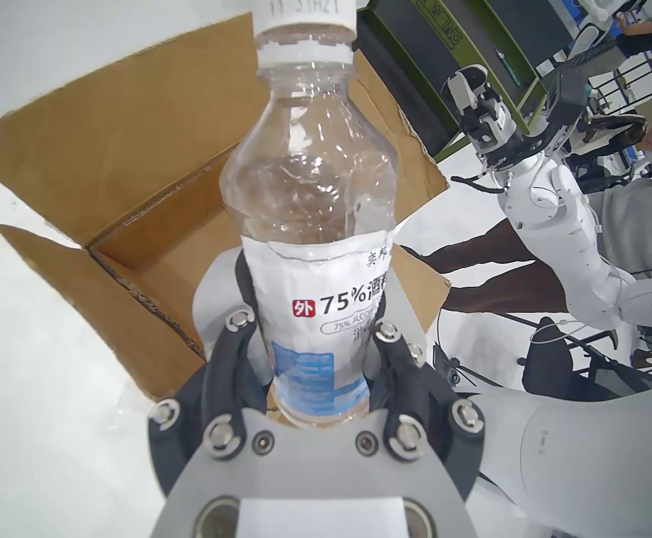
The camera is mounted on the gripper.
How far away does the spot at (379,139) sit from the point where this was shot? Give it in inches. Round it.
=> approximately 3 in
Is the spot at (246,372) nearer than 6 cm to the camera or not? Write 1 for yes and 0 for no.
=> 0
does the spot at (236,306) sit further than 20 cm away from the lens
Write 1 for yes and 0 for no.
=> 0
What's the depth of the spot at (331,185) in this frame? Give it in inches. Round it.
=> approximately 3 in
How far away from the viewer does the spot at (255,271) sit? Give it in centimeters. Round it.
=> approximately 9 cm
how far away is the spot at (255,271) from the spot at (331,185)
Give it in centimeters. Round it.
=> approximately 4 cm
